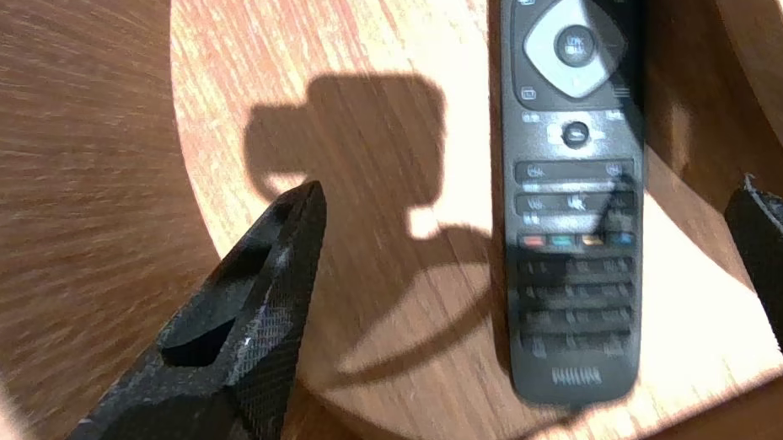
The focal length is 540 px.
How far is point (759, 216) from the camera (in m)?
0.105
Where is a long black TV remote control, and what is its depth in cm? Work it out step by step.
Position in the image: (571, 80)
Endpoints: (503, 158), (643, 156)
Size in pixels = √((643 − 503)² + (158 − 156)²) = 140 px
True size ≈ 4.9 cm
Distance = focal length × true size / size in pixels = 540 × 4.9 / 140 = 18.9 cm
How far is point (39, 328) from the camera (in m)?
0.127
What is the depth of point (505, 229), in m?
0.192
